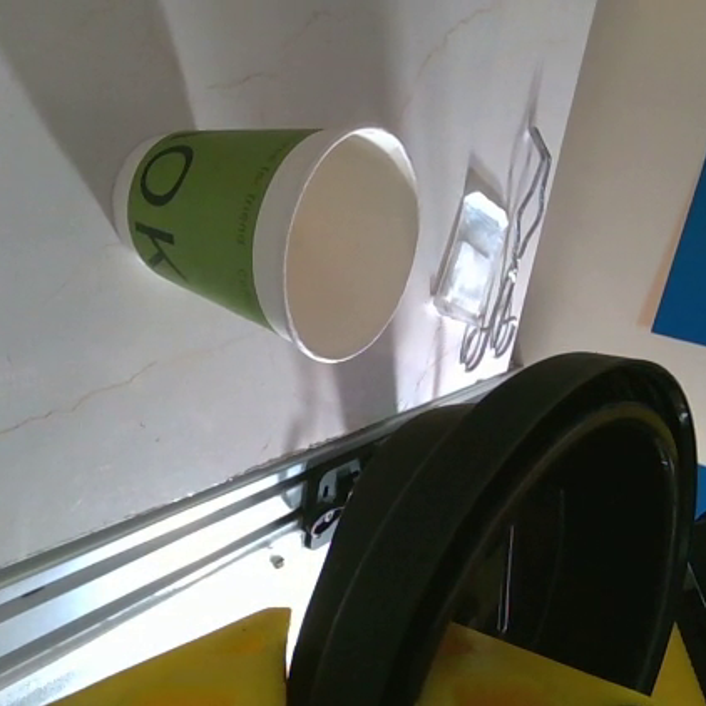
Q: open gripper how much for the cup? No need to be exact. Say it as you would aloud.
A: three inches
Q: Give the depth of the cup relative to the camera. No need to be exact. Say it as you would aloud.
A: eight inches
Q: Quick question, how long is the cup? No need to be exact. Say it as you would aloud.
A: five inches
